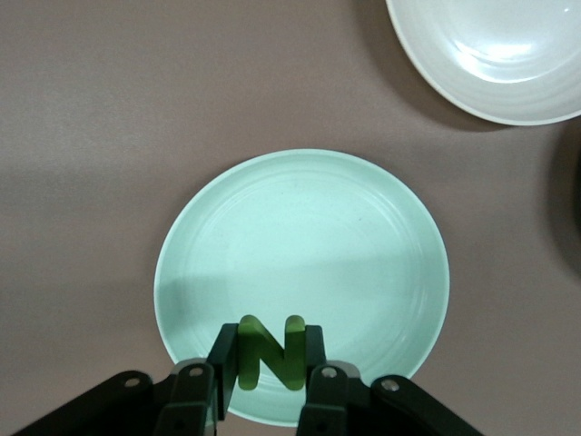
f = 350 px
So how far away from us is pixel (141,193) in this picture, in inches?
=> Approx. 9.4 in.
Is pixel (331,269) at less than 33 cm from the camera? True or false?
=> True.
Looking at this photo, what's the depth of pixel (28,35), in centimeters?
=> Approx. 21.5 cm.
